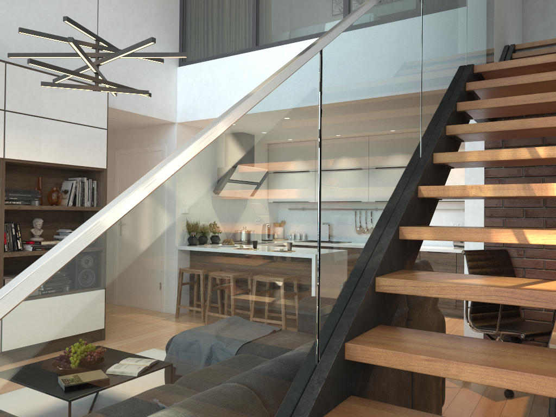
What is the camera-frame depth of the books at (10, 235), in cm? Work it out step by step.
Edge pixels: (9, 222), (12, 251)
True size across the line of sight ≈ 25.1 cm
Size in the image = √((12 − 9)² + (251 − 222)²) = 29 px
Focal length ≈ 480 px
Depth = focal length × true size ÷ size in the image = 480 × 25.1 ÷ 29 = 415.4 cm
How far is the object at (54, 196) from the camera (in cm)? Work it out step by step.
Edge pixels: (54, 187), (54, 205)
True size across the line of sight ≈ 16.7 cm
Size in the image = 205 − 187 = 18 px
Depth = focal length × true size ÷ size in the image = 480 × 16.7 ÷ 18 = 445.3 cm
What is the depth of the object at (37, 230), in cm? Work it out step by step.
Edge pixels: (37, 218), (37, 240)
True size across the line of sight ≈ 21.0 cm
Size in the image = 240 − 218 = 22 px
Depth = focal length × true size ÷ size in the image = 480 × 21.0 ÷ 22 = 458.2 cm
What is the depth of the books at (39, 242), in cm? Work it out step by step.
Edge pixels: (24, 243), (59, 242)
True size across the line of sight ≈ 31.8 cm
Size in the image = √((59 − 24)² + (243 − 242)²) = 35 px
Depth = focal length × true size ÷ size in the image = 480 × 31.8 ÷ 35 = 436.1 cm
